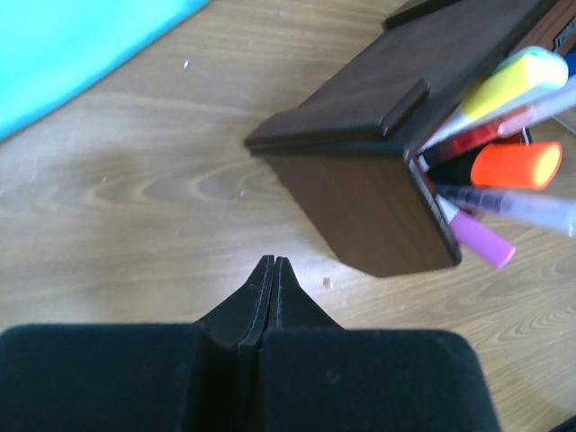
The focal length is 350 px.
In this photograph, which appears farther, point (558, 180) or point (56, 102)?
point (558, 180)

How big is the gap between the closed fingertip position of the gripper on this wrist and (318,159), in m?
0.077

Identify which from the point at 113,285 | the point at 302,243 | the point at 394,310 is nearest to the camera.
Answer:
the point at 113,285

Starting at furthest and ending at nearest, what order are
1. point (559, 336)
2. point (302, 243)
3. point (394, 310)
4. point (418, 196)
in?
point (559, 336)
point (394, 310)
point (302, 243)
point (418, 196)

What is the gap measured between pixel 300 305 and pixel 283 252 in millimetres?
190

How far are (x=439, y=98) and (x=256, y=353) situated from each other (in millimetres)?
140

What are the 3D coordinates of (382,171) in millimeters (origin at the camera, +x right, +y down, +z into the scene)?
(42, -22, 162)

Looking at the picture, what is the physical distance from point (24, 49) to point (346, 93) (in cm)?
18.0

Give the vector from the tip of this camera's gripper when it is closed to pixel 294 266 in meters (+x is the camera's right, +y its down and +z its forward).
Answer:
(0.010, 0.019, 0.139)

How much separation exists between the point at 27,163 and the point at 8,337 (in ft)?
0.688

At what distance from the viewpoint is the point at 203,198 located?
24.7 centimetres

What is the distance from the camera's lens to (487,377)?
1.428 ft

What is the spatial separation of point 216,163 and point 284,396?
0.758ft

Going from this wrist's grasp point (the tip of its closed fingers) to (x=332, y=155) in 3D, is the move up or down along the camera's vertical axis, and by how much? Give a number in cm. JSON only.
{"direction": "up", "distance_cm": 5.2}

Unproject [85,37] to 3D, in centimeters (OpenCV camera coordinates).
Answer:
(-11.5, -10.3, 19.6)

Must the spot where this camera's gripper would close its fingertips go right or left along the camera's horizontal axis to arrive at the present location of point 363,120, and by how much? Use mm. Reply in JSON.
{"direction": "right", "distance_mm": 37}

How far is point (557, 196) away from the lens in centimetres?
46.0

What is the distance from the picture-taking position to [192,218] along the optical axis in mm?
245

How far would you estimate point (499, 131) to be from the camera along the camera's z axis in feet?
0.575

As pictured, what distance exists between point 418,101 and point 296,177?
11.0 centimetres

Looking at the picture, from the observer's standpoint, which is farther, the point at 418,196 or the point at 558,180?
the point at 558,180

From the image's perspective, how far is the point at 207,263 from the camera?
0.254 metres

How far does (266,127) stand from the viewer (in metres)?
0.237

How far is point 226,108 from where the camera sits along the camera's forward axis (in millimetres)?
247

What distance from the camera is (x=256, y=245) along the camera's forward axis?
0.270 meters

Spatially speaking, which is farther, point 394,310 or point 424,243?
point 394,310

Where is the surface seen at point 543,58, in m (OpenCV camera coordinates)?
(0.101, -0.064, 0.139)
